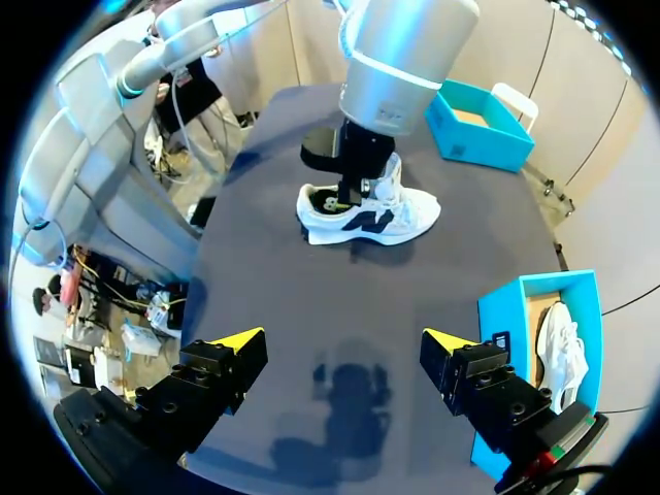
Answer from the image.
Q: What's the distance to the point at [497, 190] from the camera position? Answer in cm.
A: 49.4 cm.
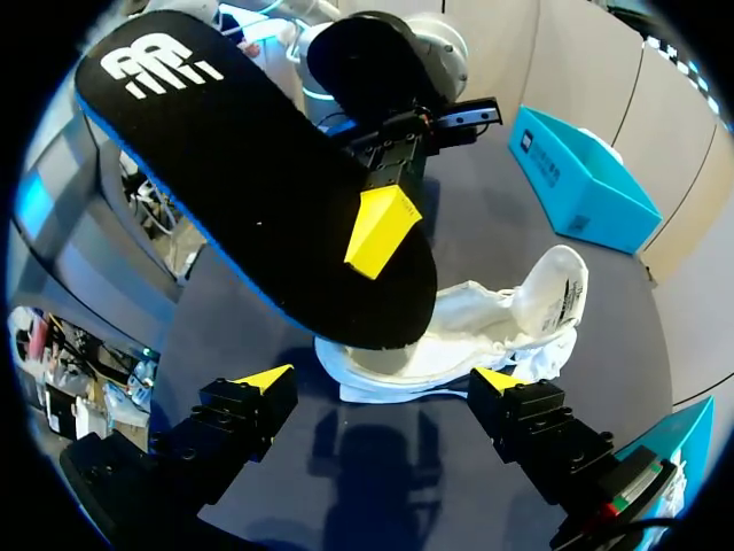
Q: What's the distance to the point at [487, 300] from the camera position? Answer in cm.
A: 18.4 cm.
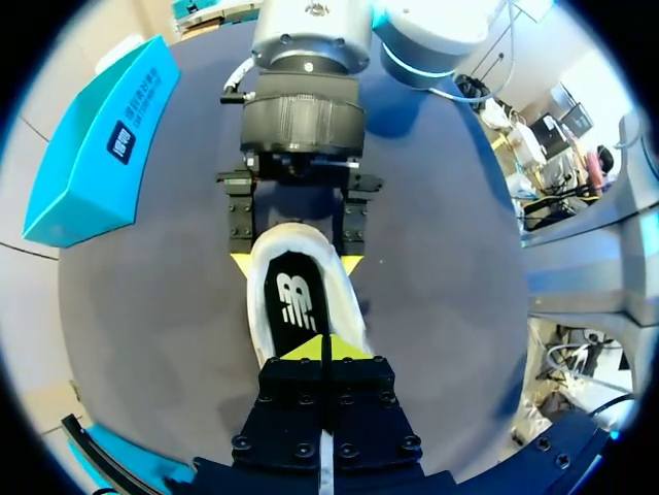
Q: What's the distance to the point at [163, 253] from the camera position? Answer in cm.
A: 22.6 cm.
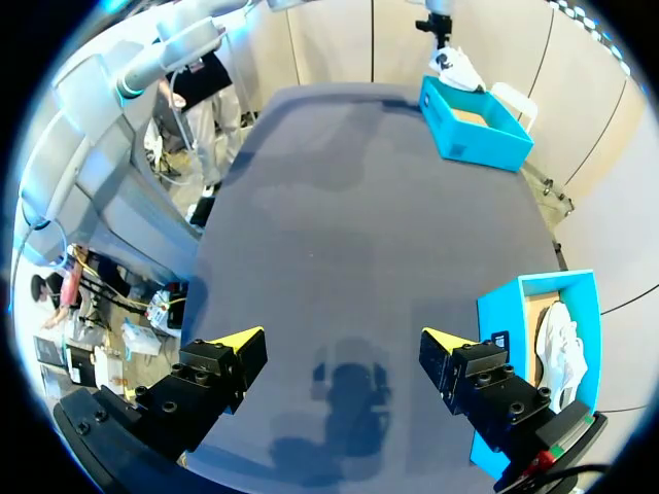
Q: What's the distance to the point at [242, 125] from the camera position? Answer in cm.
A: 197.7 cm.
